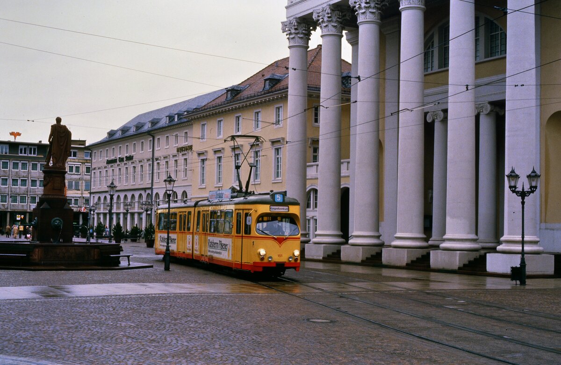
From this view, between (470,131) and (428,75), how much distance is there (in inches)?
444

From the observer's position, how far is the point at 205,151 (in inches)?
2736

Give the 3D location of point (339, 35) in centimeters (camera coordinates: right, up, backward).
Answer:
(328, 824, -4075)

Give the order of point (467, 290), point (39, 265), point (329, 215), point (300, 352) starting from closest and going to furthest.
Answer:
point (300, 352) → point (467, 290) → point (39, 265) → point (329, 215)

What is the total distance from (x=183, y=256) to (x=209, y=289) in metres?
13.8

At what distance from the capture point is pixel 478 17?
38.1 metres

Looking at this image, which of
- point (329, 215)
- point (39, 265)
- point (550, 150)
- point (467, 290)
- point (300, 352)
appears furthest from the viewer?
point (329, 215)

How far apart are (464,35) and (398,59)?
11.9 meters

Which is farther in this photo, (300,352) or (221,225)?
(221,225)

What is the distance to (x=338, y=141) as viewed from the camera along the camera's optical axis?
4025 cm

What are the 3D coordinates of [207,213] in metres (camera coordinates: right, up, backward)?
(-3.05, -1.28, -30.39)

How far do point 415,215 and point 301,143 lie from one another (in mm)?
10847

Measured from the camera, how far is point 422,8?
34.5 m

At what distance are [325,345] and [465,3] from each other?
23289mm

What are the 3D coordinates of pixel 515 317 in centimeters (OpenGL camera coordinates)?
(517, -298, -1605)

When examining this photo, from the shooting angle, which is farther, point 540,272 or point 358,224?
point 358,224

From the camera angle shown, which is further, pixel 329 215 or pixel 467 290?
pixel 329 215

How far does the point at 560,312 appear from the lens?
17312 mm

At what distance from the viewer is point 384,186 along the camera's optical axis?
42438mm

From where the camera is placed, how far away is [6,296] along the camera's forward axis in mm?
17344

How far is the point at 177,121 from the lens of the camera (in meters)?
77.0

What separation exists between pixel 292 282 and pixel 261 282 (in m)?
1.06

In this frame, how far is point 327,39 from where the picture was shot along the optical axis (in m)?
40.7
